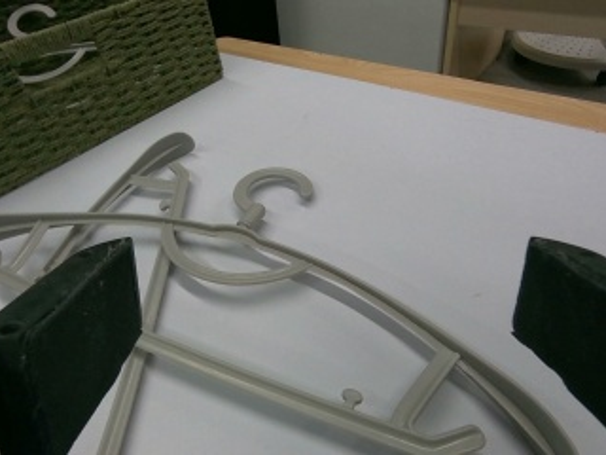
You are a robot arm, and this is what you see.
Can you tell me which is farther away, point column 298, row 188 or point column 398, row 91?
point column 398, row 91
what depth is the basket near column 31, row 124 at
388mm.
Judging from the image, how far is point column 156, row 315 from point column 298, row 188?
Estimated: 152mm.
